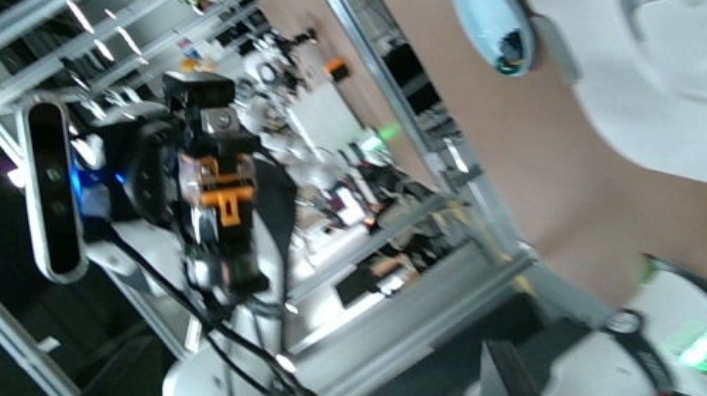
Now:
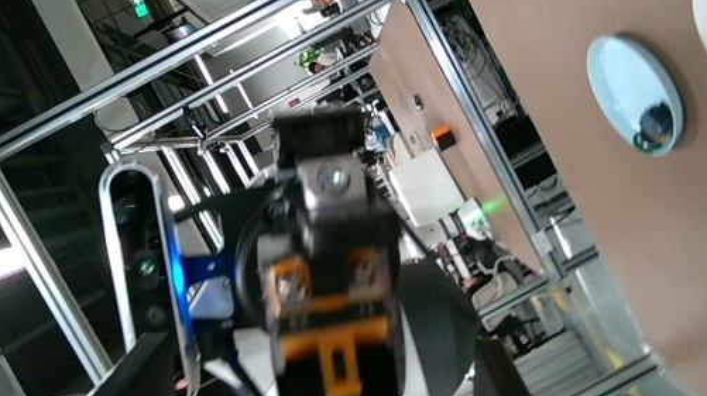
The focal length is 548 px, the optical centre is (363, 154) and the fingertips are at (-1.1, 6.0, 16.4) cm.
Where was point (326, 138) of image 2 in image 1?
[215, 96]
